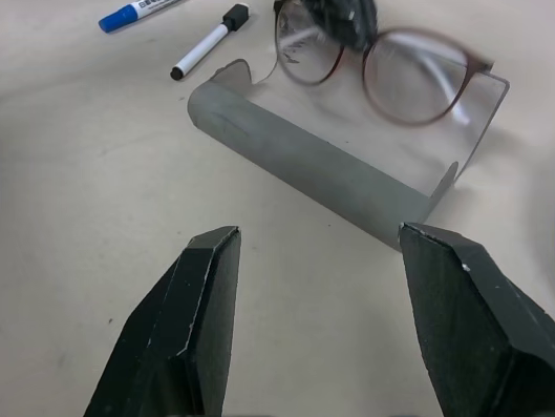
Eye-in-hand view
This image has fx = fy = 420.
The z-distance from the camera to the spot at pixel (x=185, y=73) is 27.6 centimeters.
Straight-line distance, the spot at pixel (x=259, y=11) to the spot at pixel (x=292, y=130): 16.0 centimeters.
The distance between the camera and the spot at pixel (x=124, y=3) comes out to 33.2 centimeters.
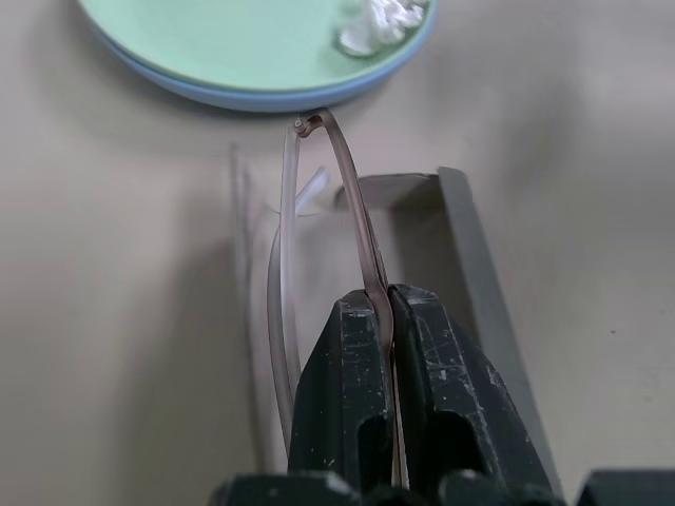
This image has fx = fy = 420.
The z-distance from the camera to the spot at pixel (x=263, y=108) is 18.1 centimeters.
Straight-line distance, the light blue plate at (x=243, y=99) to the spot at pixel (x=439, y=347): 14.3 centimeters.
The distance between the camera and the light blue plate at (x=243, y=99) comes out to 17.4 centimeters.
